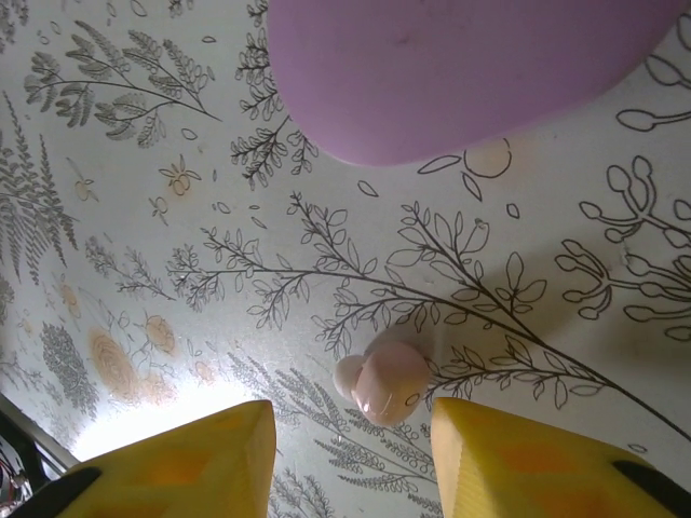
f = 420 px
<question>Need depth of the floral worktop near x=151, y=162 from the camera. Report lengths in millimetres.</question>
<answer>138 mm</answer>
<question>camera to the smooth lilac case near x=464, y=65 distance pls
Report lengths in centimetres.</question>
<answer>5.2 cm</answer>
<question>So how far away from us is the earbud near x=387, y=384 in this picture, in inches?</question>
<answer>3.9 in</answer>
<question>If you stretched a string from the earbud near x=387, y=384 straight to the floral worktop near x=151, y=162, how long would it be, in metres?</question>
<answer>0.103 m</answer>
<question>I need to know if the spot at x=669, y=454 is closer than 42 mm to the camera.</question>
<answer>no</answer>
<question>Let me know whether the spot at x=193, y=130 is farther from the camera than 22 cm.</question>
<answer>no</answer>
